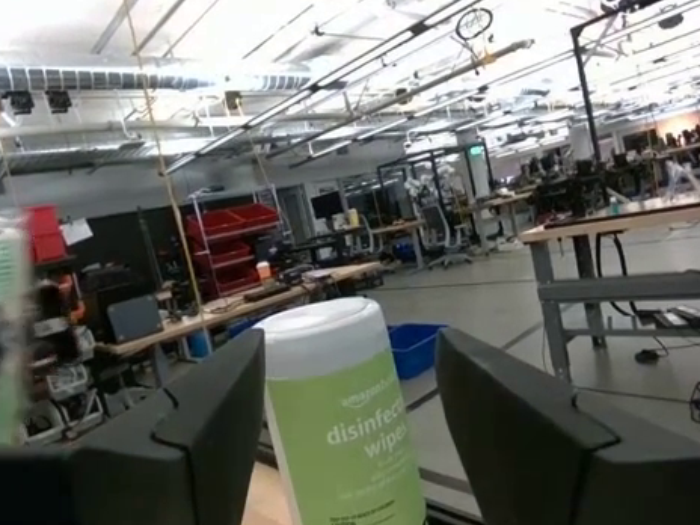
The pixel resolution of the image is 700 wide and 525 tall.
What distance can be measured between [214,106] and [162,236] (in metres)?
1.459

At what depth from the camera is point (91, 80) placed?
358.9 centimetres

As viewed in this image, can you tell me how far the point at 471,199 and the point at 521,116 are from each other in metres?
1.072

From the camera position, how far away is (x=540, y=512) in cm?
7.0

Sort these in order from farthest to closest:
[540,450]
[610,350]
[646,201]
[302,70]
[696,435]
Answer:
[302,70]
[610,350]
[646,201]
[696,435]
[540,450]

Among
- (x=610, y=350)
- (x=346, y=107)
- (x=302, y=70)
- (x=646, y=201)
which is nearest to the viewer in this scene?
(x=646, y=201)

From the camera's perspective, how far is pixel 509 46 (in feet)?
17.392

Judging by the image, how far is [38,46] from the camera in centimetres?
329.2

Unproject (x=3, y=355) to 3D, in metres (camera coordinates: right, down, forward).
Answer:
(-0.157, 0.042, 0.205)

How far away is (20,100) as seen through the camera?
357.6 centimetres

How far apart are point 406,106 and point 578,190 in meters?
3.429

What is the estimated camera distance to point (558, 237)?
2445 millimetres

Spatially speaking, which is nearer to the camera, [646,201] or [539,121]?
[646,201]

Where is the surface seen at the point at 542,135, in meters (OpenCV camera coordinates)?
(2.237, -1.500, 5.958)

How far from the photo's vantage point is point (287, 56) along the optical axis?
4762 millimetres

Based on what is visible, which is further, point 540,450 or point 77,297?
point 77,297

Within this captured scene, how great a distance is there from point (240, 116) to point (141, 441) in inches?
214.83

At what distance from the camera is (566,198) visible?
107.81 inches

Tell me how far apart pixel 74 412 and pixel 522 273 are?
4.349 meters

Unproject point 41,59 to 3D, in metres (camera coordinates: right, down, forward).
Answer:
(-2.202, -1.451, 3.253)

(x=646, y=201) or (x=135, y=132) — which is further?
(x=135, y=132)

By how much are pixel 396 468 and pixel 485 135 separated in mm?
6076

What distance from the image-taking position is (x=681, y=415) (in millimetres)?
2143
